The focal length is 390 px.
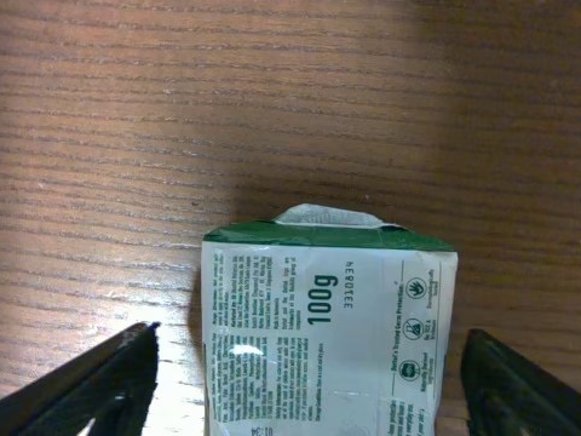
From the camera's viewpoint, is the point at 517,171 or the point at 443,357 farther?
the point at 517,171

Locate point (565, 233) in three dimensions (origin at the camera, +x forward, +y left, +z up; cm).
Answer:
(10.6, -7.7, -0.4)

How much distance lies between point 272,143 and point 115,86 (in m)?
0.05

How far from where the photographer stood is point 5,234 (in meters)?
0.12

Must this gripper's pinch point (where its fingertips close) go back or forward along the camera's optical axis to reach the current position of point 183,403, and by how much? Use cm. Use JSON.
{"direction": "forward", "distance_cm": 1.9}

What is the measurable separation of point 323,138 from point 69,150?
7.3 centimetres

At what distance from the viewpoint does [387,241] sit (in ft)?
0.27

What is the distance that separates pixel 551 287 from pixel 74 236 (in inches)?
5.37

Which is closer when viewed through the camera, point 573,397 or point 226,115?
point 573,397

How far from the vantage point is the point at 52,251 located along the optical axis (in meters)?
0.12

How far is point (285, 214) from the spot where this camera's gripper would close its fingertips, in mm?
38

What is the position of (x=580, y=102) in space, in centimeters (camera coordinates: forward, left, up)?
(10.5, -8.1, 3.2)

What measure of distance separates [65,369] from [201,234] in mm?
48

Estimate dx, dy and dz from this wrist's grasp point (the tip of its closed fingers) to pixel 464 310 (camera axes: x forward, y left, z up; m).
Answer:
(0.014, -0.046, 0.008)

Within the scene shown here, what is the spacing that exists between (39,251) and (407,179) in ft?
0.35

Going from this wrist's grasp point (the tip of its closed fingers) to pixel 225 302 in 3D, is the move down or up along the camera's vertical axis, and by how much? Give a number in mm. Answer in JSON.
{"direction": "up", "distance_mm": 17}

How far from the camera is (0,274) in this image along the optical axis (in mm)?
117

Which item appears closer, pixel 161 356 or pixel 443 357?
pixel 443 357

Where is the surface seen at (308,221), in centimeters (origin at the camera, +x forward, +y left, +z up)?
(10.5, -0.5, -0.1)

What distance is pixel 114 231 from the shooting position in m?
0.11

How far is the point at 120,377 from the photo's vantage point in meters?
0.08

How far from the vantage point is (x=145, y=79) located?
11.3 centimetres

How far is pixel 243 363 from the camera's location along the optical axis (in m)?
0.08

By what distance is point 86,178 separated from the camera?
0.375 feet

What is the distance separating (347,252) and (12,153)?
10.3 centimetres
